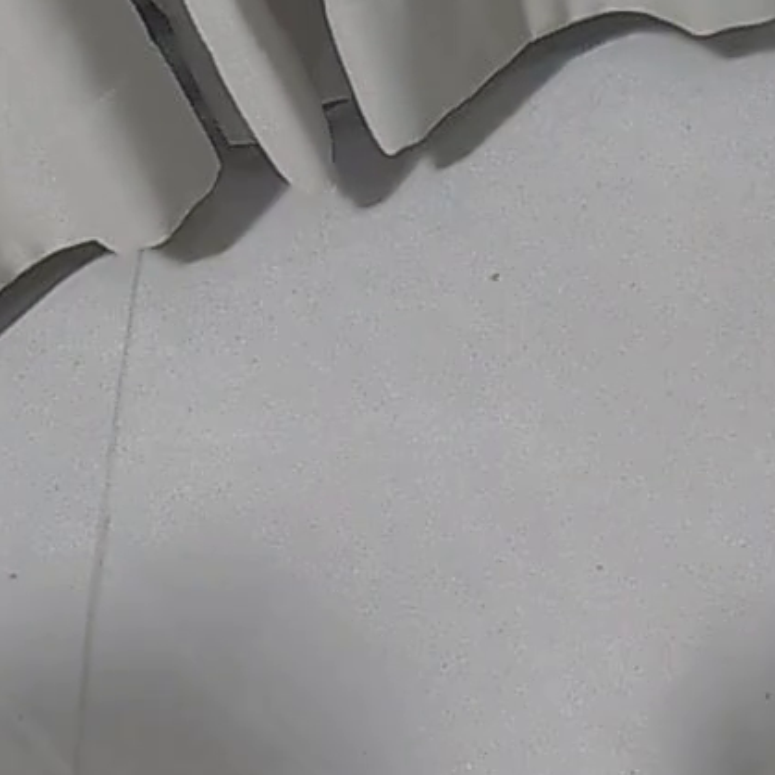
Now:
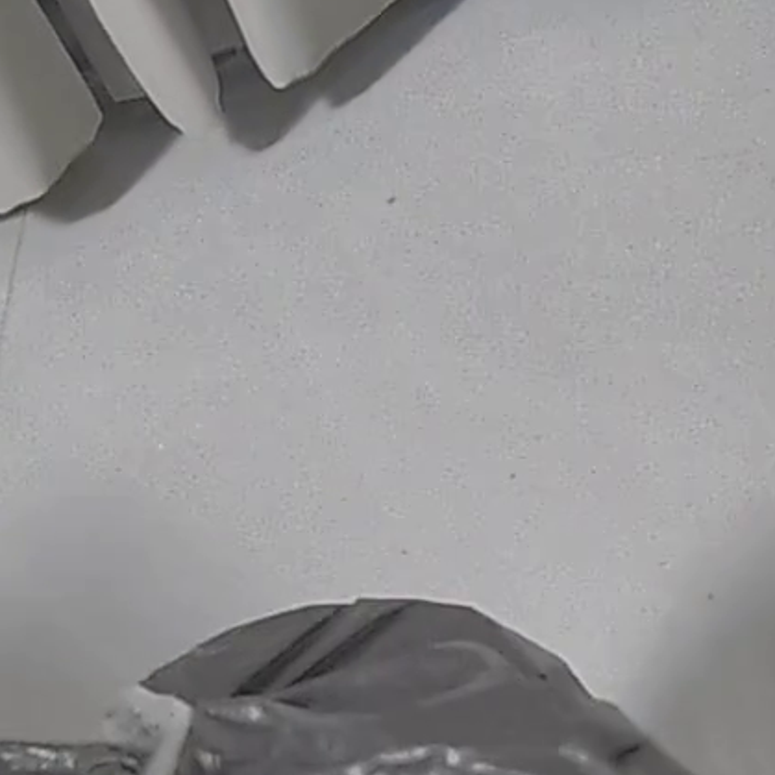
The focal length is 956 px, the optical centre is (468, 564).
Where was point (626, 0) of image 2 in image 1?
[723, 81]
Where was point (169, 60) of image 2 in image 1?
[283, 113]
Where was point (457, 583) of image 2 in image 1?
[542, 661]
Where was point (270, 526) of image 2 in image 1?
[380, 592]
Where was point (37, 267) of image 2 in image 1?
[155, 307]
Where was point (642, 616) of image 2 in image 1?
[707, 709]
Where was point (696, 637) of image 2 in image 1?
[754, 732]
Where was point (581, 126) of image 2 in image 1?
[676, 215]
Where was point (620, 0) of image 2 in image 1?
[717, 80]
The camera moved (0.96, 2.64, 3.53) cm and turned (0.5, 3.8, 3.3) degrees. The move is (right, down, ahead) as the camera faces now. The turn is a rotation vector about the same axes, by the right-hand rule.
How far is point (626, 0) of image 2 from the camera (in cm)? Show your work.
Match in image 1: (723, 81)
Lens distortion: too large to triangulate
Depth by eye ~ 43.8 cm
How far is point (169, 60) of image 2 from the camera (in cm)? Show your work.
Match in image 1: (283, 113)
Lens distortion: too large to triangulate
Depth by eye ~ 39.4 cm
